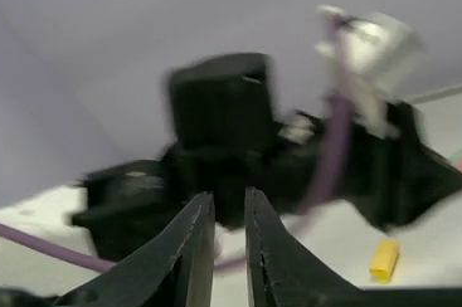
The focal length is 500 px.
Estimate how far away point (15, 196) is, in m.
0.902
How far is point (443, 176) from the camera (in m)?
0.362
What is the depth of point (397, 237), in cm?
54.6
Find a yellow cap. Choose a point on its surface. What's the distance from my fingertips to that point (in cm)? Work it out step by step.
Where the fingertips would meet: pixel (229, 203), depth ≈ 14.9 cm
Yellow cap: pixel (388, 251), depth ≈ 51.7 cm
Forward = object depth - fingertip depth = 51.7 - 14.9 = 36.8 cm
Right of the fingertips ≈ 15.3 cm
Down from the fingertips ≈ 9.8 cm
Distance = √(forward² + right² + down²) = √(36.8² + 15.3² + 9.8²) = 41.0 cm
